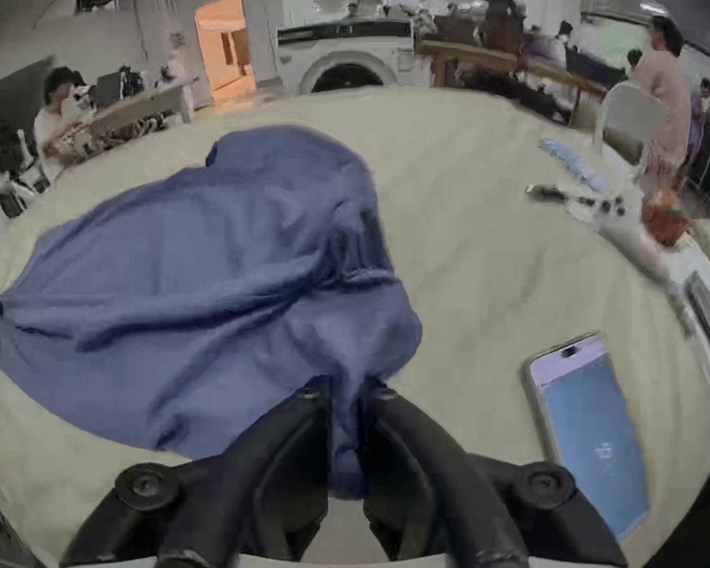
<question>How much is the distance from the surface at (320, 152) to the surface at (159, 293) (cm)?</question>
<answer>21.7 centimetres</answer>
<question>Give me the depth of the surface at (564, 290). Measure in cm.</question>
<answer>16.9 centimetres</answer>
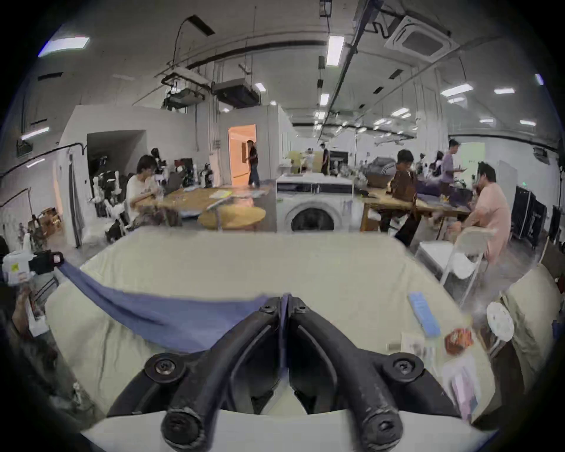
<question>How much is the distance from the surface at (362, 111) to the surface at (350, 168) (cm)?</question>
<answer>771.1 centimetres</answer>
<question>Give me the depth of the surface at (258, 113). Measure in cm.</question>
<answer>510.1 centimetres</answer>
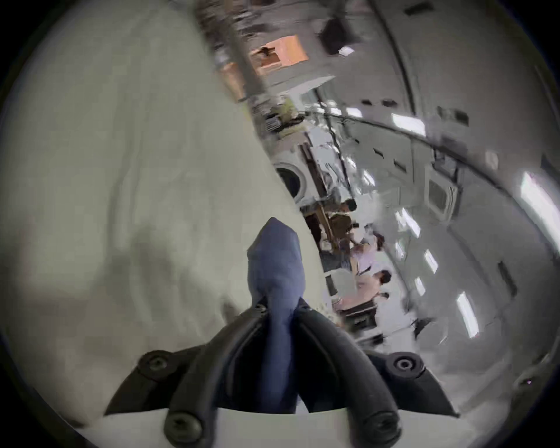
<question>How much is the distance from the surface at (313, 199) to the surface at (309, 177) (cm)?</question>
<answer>24.2 centimetres</answer>
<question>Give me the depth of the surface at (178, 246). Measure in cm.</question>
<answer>19.7 centimetres</answer>
